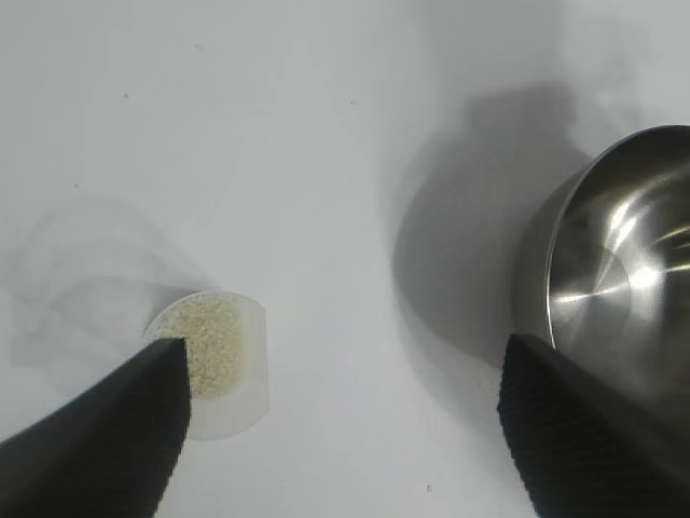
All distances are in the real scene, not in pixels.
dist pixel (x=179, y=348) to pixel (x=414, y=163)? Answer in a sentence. Measured point to point, pixel (x=179, y=348) and pixel (x=414, y=163) are 30.2 centimetres apart.
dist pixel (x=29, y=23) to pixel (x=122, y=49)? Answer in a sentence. Measured point to point, pixel (x=29, y=23) and pixel (x=122, y=49) are 5.1 centimetres apart.
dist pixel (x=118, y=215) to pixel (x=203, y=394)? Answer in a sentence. Measured point to point, pixel (x=118, y=215) and pixel (x=203, y=394) are 12.1 centimetres apart.
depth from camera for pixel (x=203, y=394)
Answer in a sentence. From the lens, pixel (x=203, y=394) is about 34.5 centimetres away.
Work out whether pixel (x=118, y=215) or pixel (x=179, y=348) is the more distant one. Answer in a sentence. As for pixel (x=118, y=215) and pixel (x=179, y=348), the farther away is pixel (x=118, y=215).
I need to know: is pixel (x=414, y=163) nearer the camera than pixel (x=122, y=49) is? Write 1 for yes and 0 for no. 0
